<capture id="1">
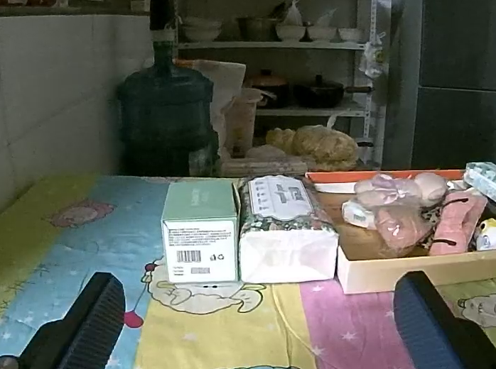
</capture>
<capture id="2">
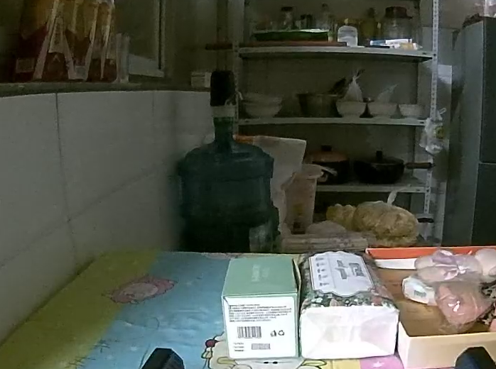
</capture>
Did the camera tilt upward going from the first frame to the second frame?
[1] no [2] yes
2
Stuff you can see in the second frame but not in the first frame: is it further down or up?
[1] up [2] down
1
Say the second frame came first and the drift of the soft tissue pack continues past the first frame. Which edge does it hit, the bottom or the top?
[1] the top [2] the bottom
1
